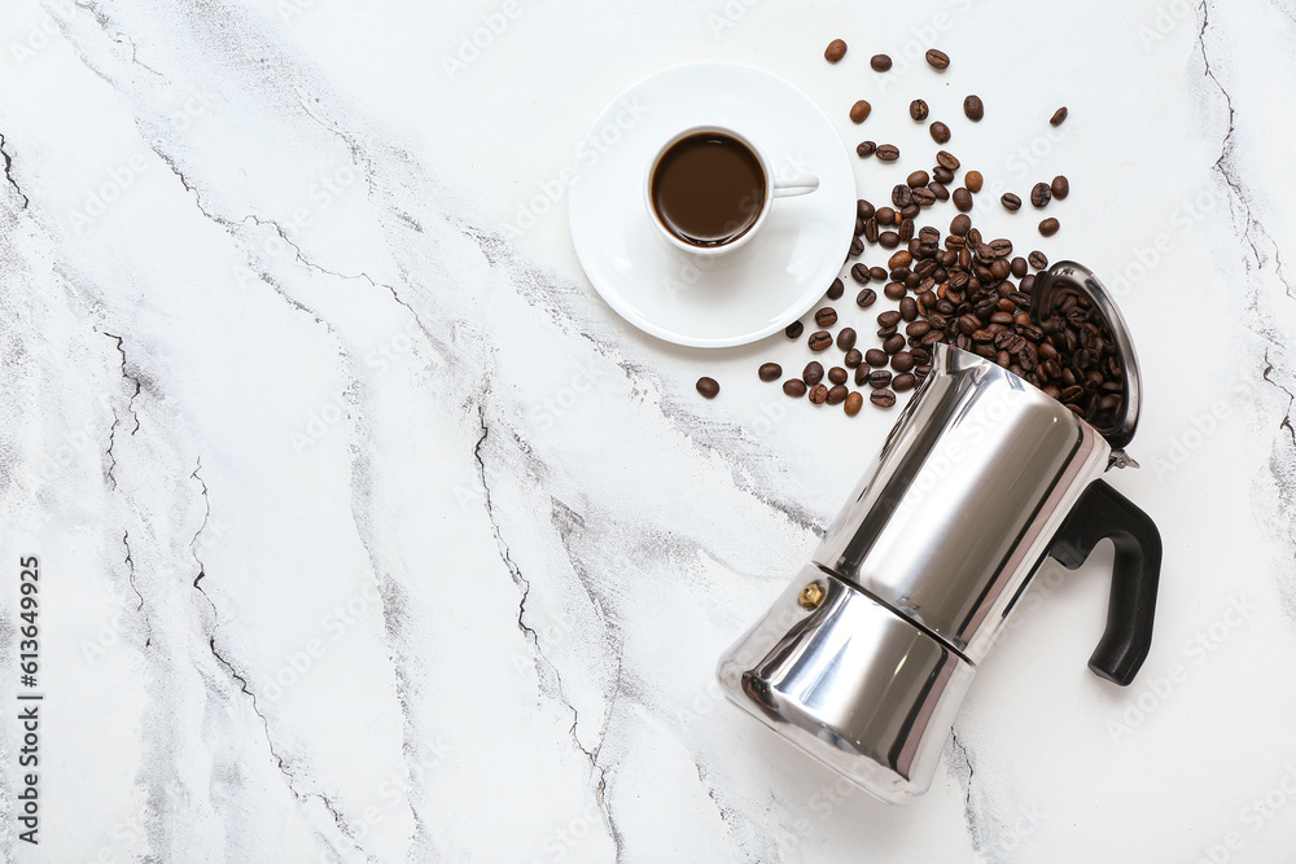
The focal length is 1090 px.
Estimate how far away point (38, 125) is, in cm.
55.3
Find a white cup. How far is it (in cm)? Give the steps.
Position in the image: (765, 204)
Edge pixels: (644, 202), (818, 181)
Span in pixels = √((818 - 644)² + (202 - 181)²) = 175 px
Physical span ≈ 8.1 cm
Depth = focal length · physical span / span in pixels = 1090 · 8.1 / 175 = 50.5 cm
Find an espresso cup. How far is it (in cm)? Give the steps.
Position in the image: (713, 189)
Edge pixels: (644, 196), (818, 180)
Span in pixels = √((818 - 644)² + (196 - 180)²) = 175 px
Physical span ≈ 8.2 cm
Depth = focal length · physical span / span in pixels = 1090 · 8.2 / 175 = 51.1 cm
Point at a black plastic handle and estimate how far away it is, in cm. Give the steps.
Position in the image: (1126, 574)
Edge pixels: (1100, 481), (1132, 680)
Span in pixels = √((1132 - 1100)² + (680 - 481)²) = 202 px
Physical span ≈ 9.3 cm
Depth = focal length · physical span / span in pixels = 1090 · 9.3 / 202 = 50.2 cm
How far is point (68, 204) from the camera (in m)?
0.553
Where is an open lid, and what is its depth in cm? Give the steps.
Position in the image: (1082, 318)
Edge pixels: (1056, 263), (1133, 437)
Span in pixels = √((1133 - 1056)² + (437 - 263)²) = 190 px
Physical span ≈ 8.7 cm
Depth = focal length · physical span / span in pixels = 1090 · 8.7 / 190 = 49.9 cm
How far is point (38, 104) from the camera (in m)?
0.553
